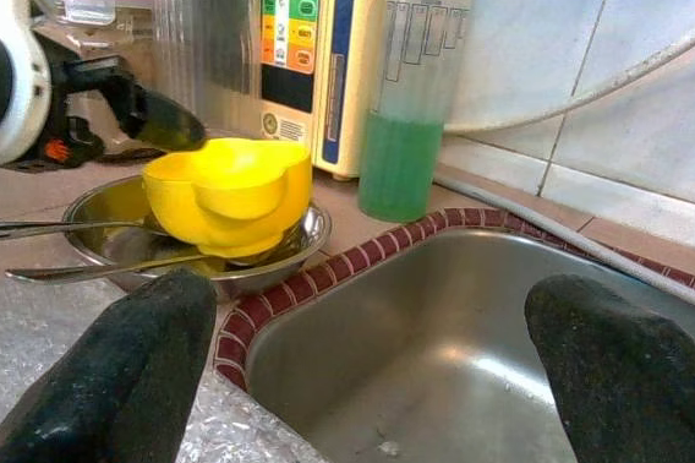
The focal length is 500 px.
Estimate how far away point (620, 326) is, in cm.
7.3
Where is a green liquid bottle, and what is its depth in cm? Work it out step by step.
Pixel: (412, 101)
Opposite edges: (378, 90), (450, 102)
Span in the image = √((450 - 378)² + (102 - 90)²) = 73 px
Physical span ≈ 5.5 cm
Depth = focal length × physical span / span in the image = 500 × 5.5 / 73 = 37.7 cm
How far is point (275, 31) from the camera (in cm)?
42.5
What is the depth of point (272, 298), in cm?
29.8
